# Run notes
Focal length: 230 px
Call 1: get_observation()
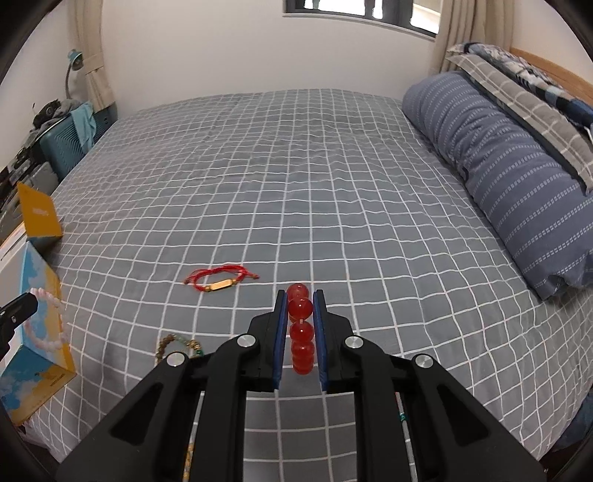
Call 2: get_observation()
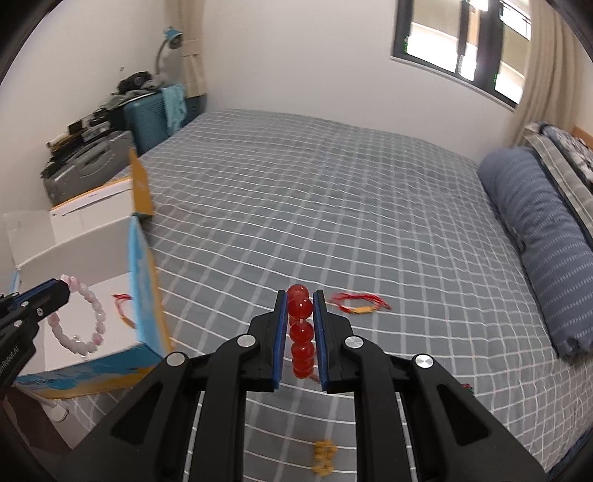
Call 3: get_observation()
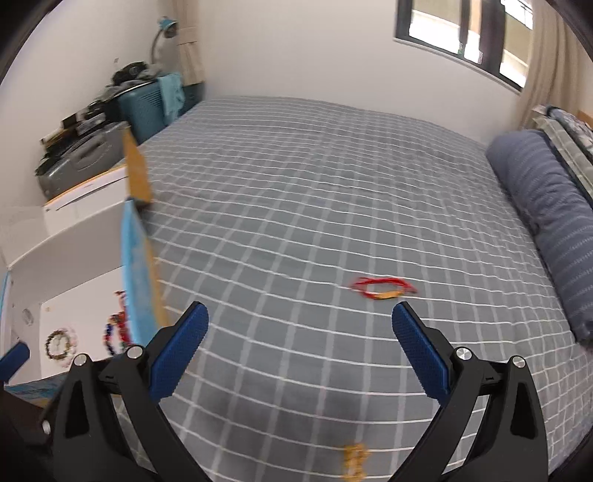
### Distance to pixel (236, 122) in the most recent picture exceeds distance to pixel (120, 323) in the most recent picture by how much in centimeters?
58.2

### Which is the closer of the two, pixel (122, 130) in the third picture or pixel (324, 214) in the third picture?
pixel (324, 214) in the third picture

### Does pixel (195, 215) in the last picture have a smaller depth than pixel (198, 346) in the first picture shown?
Nope.

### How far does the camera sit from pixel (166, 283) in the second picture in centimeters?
35.8

